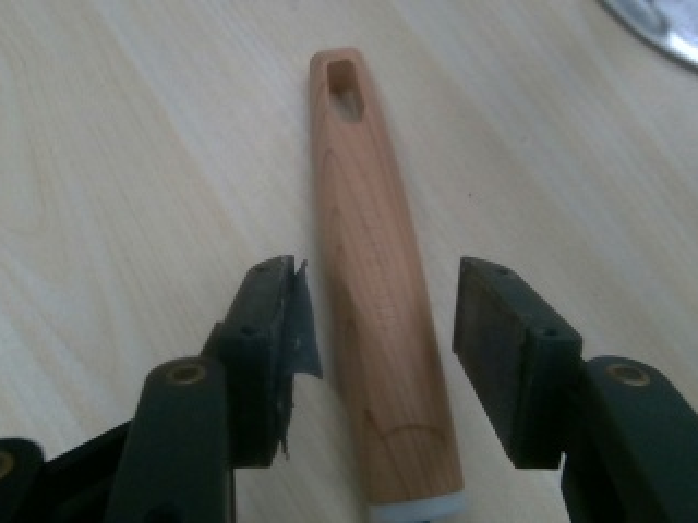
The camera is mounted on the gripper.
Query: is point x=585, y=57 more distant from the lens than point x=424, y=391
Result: yes
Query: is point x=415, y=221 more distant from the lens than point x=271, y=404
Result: yes
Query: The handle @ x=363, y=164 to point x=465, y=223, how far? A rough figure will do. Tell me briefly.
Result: 0.04m
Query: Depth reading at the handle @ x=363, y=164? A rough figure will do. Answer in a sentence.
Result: The depth is 0.13m.
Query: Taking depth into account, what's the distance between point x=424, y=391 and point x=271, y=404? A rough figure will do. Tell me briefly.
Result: ~0.05m
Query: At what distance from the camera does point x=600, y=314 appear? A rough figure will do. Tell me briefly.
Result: Maybe 0.14m.
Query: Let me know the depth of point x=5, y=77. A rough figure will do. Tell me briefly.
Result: 0.14m.
